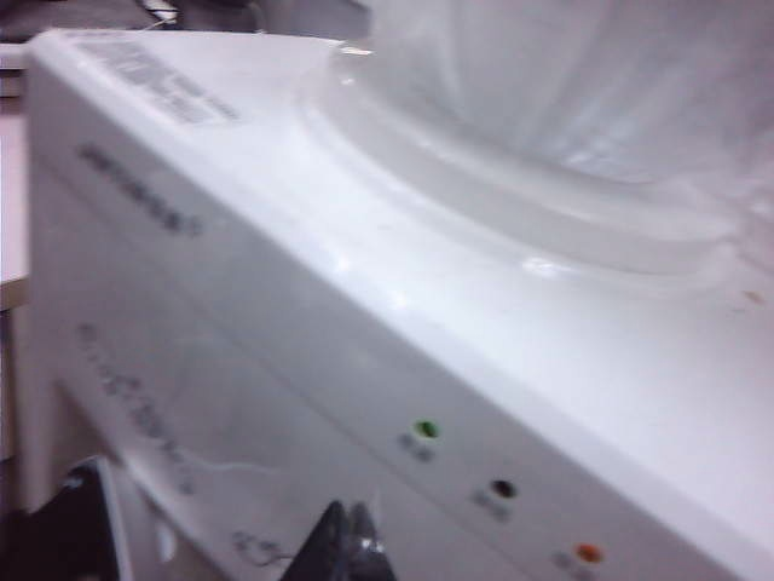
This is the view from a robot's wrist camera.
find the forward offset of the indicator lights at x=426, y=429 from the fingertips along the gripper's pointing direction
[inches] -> 1.6 in
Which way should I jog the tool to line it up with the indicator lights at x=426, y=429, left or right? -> right
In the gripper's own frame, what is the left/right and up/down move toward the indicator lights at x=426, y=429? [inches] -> 0.6 in right; 1.0 in down
